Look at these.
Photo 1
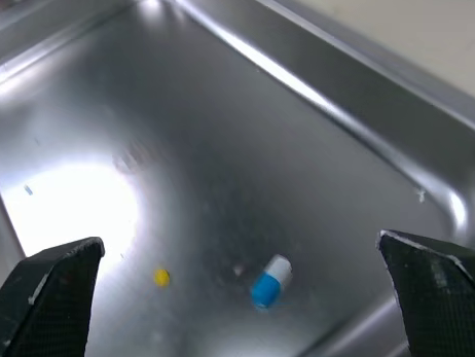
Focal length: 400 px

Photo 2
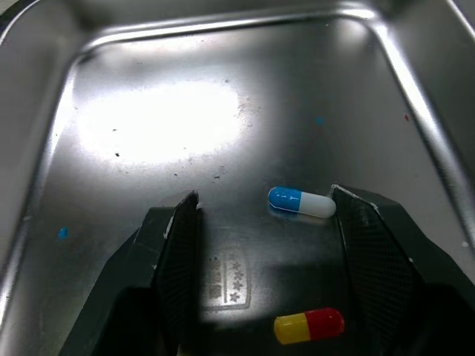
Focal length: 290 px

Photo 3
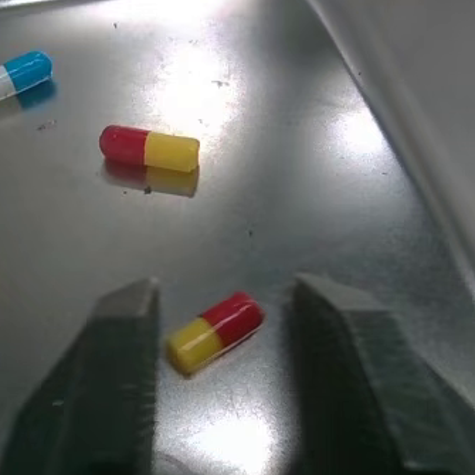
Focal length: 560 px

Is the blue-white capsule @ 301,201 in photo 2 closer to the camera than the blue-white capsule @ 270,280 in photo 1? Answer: yes
